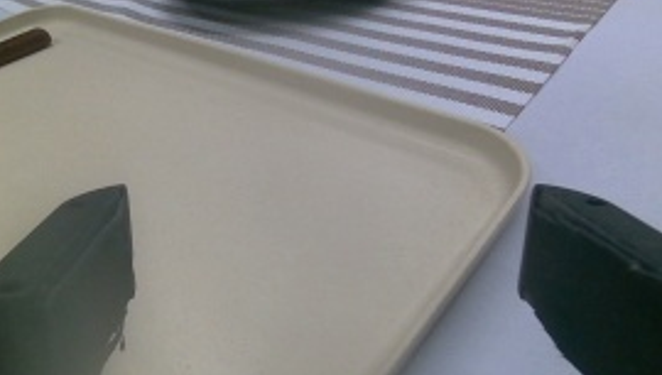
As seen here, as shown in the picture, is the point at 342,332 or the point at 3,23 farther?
the point at 3,23

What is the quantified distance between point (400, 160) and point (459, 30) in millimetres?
139

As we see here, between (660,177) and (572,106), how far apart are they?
0.178ft

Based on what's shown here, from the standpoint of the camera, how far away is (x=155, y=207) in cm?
20.8

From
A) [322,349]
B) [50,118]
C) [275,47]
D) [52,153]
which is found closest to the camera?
[322,349]

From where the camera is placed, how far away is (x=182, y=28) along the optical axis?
35.7 cm

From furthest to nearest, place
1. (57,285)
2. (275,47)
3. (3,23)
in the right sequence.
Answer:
(3,23) > (275,47) > (57,285)

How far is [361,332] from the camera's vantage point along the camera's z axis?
0.157m

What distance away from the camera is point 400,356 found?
0.140 metres

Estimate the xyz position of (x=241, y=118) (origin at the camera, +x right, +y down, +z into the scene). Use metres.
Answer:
(-0.044, -0.033, 0.255)

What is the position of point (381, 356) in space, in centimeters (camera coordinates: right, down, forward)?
(1.3, 4.7, 15.0)

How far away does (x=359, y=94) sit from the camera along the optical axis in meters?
0.250

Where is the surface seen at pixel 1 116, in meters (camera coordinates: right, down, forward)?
(-0.181, -0.039, 0.275)

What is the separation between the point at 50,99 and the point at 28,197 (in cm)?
9.1

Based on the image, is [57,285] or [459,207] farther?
[459,207]

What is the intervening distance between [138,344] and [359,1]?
28.8cm

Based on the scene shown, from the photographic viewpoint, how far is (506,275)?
176mm

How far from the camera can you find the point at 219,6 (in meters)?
0.384

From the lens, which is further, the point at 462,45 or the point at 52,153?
the point at 462,45

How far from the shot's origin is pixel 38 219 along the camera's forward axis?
206 millimetres

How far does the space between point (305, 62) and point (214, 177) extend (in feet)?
0.368

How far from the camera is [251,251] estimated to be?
0.186 metres
